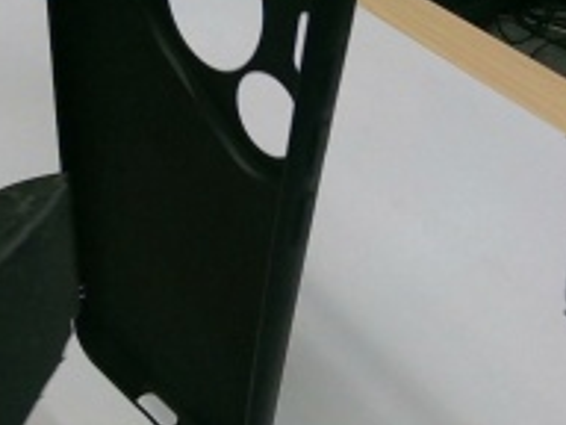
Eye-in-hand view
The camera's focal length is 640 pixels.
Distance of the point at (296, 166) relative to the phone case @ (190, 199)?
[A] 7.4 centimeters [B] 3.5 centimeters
B
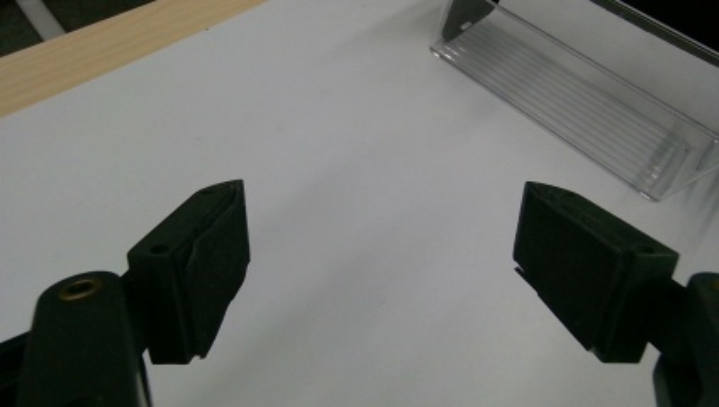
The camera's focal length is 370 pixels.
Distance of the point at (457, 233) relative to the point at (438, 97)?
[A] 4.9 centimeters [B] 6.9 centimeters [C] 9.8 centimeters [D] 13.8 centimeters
D
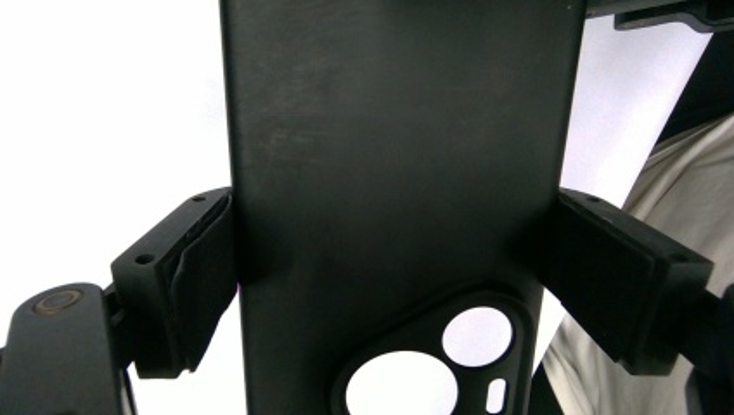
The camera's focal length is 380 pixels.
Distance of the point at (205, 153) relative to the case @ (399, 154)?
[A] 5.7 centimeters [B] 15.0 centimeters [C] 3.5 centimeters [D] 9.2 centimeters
B
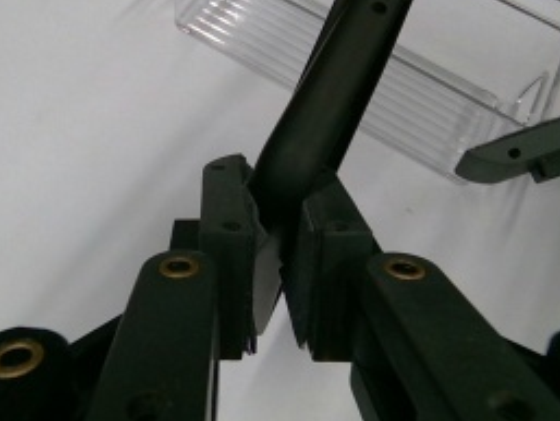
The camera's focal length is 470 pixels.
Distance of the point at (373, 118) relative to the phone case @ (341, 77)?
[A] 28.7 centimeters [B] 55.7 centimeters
A
